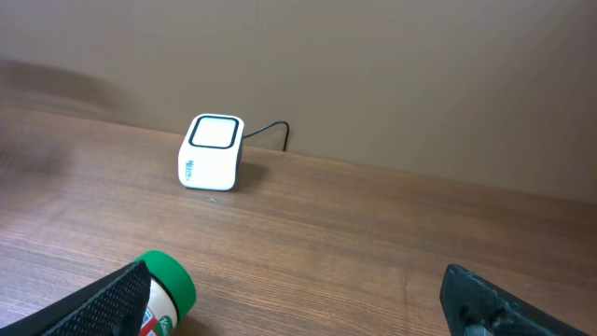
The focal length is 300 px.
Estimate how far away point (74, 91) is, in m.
0.68
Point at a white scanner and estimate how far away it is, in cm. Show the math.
Position in the image: (210, 153)
Edges: (180, 148), (241, 154)
Apparent span = √((241 − 180)² + (154 − 148)²) = 61 px
True span ≈ 9.5 cm
Depth = focal length × true span / apparent span = 300 × 9.5 / 61 = 46.7 cm
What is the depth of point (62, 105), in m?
0.70
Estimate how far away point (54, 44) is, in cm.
64.0
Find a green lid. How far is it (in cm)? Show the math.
Position in the image: (166, 270)
Edges: (151, 250), (190, 307)
Apparent span = √((190 − 151)² + (307 − 250)²) = 69 px
True span ≈ 5.9 cm
Depth = focal length × true span / apparent span = 300 × 5.9 / 69 = 25.7 cm
